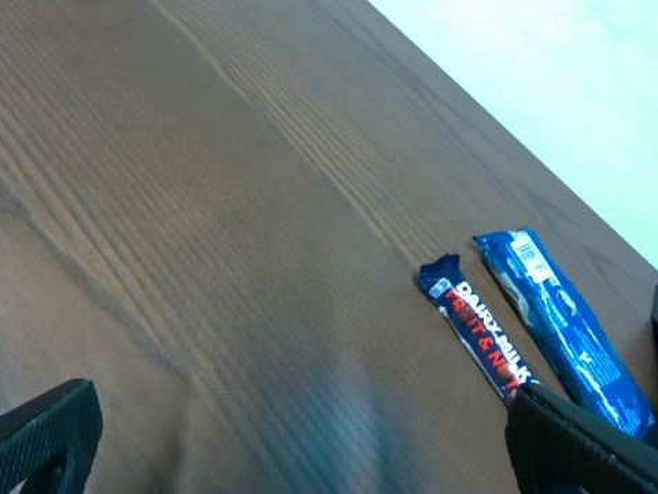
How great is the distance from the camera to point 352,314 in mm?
285

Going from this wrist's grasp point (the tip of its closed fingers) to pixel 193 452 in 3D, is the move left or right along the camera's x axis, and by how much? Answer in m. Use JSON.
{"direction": "left", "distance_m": 0.053}

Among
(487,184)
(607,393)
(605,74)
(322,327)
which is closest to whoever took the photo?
(322,327)

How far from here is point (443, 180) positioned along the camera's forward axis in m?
0.43

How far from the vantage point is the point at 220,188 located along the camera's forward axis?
0.29 meters

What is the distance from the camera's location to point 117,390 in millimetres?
193

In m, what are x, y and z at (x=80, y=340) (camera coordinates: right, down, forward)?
(-0.114, 0.043, 0.196)

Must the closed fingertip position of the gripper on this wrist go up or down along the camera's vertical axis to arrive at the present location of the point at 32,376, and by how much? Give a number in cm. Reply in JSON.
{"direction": "down", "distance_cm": 2.1}

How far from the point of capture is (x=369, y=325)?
287 mm

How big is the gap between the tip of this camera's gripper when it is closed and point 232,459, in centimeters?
12.8

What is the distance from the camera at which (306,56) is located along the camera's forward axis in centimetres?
44.5

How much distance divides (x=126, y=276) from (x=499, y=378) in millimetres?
240

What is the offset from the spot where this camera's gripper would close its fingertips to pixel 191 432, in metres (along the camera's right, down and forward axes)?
(-0.056, 0.051, 0.103)

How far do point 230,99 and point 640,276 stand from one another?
0.49 metres

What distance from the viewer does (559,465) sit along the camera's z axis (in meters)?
0.08

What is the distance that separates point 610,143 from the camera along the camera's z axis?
1.797 ft

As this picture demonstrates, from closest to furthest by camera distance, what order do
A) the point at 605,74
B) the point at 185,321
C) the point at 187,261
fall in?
the point at 185,321 → the point at 187,261 → the point at 605,74

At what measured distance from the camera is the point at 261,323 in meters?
0.25

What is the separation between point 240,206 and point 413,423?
6.69 inches

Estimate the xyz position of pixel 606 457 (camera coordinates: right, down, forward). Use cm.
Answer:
(4.1, 3.1, 6.8)

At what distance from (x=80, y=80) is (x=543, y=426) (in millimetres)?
320

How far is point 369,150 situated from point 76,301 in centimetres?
27.7

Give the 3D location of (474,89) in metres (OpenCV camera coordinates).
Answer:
(0.192, -0.208, 0.603)

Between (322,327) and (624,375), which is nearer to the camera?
(322,327)

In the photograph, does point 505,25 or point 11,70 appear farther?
point 505,25

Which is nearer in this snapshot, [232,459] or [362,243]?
[232,459]

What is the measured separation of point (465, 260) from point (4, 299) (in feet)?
1.05
